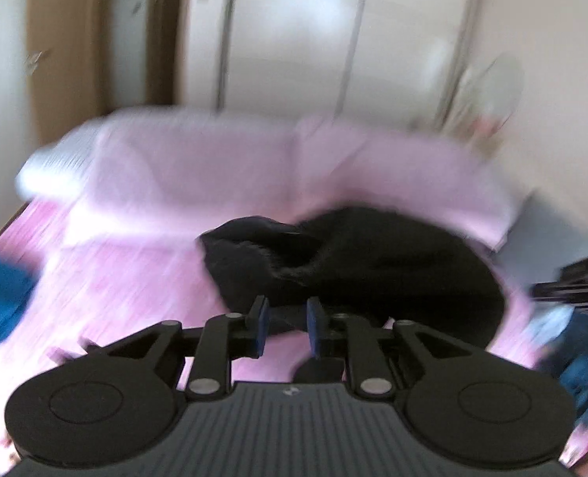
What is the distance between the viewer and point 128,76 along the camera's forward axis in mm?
2387

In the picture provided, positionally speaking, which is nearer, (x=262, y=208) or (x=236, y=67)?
(x=262, y=208)

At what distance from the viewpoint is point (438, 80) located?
77.79 inches

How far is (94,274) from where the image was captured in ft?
2.152

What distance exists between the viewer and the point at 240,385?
0.063m

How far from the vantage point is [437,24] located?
5.416ft

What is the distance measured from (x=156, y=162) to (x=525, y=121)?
1.918 m

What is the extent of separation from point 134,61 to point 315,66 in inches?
76.32

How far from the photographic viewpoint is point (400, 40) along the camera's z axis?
5.800 ft

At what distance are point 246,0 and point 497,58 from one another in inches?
70.98

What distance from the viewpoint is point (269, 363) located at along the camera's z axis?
582mm

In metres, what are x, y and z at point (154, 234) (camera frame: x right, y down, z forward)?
(-0.381, -0.010, 0.741)

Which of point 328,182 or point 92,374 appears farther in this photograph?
point 328,182

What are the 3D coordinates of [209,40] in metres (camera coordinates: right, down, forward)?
(-0.601, -1.405, 1.678)

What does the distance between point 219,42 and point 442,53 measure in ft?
5.724

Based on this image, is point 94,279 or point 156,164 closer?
point 94,279

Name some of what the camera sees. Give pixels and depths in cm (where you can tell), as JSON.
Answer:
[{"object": "pink bed", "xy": [131, 279], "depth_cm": 68.0}, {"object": "black garment", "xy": [367, 271]}, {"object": "blue cloth", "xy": [2, 299]}]

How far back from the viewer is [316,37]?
1754 millimetres
